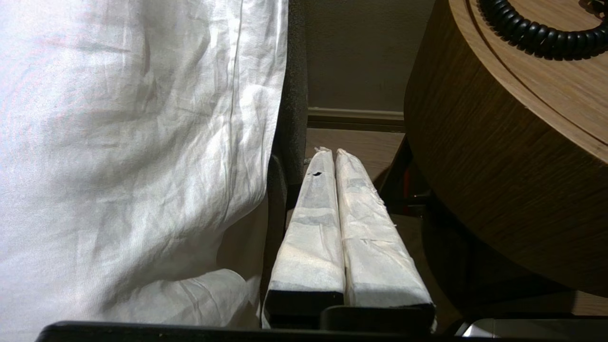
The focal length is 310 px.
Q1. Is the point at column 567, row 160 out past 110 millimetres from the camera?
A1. Yes.

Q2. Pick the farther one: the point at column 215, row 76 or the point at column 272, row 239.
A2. The point at column 272, row 239.

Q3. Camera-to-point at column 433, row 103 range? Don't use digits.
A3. Two hundred ninety millimetres.

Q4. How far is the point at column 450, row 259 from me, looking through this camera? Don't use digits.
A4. Six hundred eighteen millimetres.

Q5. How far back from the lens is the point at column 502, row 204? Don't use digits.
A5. Two hundred fifty-five millimetres.

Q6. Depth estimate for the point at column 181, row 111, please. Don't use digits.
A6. One hundred ninety millimetres.

